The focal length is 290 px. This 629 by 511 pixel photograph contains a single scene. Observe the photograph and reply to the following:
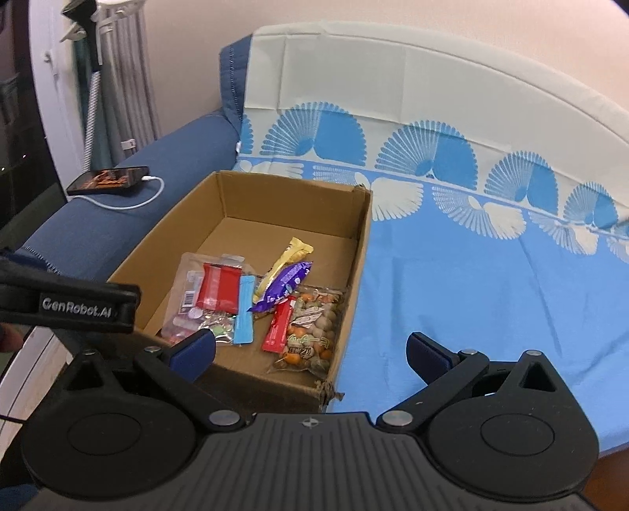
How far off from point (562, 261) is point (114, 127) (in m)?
1.321

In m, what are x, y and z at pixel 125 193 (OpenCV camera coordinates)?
(-0.306, -0.116, 0.403)

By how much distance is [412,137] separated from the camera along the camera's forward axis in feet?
2.162

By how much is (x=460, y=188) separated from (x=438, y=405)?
0.752 metres

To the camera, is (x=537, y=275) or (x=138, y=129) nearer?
(x=537, y=275)

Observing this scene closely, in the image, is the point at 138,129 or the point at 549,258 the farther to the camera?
the point at 138,129

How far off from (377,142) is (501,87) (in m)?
0.388

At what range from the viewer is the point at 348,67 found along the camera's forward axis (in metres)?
0.613

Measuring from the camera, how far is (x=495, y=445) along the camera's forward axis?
4.2 cm

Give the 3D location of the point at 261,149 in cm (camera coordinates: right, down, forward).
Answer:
(-13.4, -30.0, 72.5)

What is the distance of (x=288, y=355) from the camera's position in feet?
1.068

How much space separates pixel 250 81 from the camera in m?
0.656

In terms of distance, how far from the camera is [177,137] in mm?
601

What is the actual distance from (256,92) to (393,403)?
2.469ft

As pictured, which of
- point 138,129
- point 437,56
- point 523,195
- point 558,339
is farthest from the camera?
point 138,129

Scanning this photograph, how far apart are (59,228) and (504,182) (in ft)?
3.204

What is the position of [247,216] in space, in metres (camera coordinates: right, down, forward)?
(-0.125, -0.091, 0.553)

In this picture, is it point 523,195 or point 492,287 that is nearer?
point 492,287

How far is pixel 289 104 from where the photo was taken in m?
0.678

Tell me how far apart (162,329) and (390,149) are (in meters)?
0.634

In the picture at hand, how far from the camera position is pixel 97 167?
74.7cm

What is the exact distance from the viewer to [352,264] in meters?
0.472

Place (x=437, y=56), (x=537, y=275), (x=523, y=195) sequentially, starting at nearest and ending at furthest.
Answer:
(x=537, y=275) → (x=437, y=56) → (x=523, y=195)
